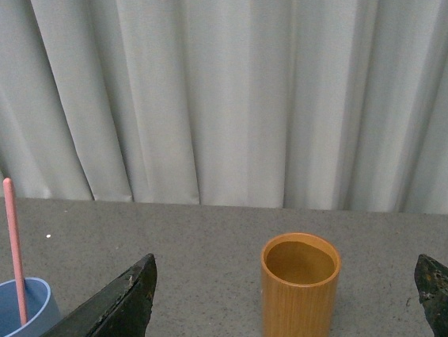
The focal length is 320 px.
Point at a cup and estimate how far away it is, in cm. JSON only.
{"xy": [301, 265], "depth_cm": 37.7}
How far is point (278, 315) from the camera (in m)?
0.324
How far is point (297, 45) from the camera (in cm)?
51.5
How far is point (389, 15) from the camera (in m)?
0.488
